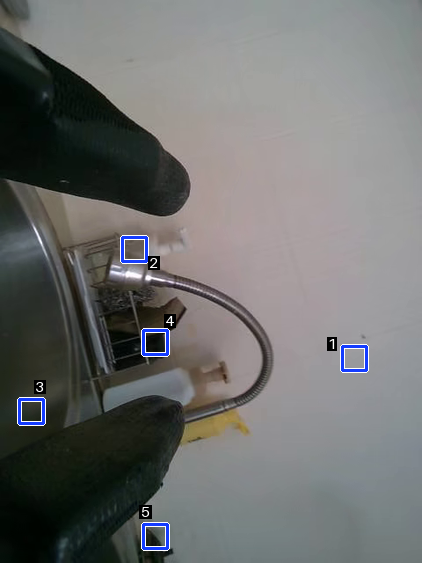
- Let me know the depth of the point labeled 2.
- 569 millimeters from the camera.
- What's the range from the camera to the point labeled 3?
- About 430 millimeters.
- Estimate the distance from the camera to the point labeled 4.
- Looks like 565 millimeters.
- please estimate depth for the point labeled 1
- About 624 millimeters.
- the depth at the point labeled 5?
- 579 millimeters or so.
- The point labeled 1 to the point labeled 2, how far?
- That's roughly 416 millimeters.
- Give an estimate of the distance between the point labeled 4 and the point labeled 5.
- Best guess: 315 millimeters.
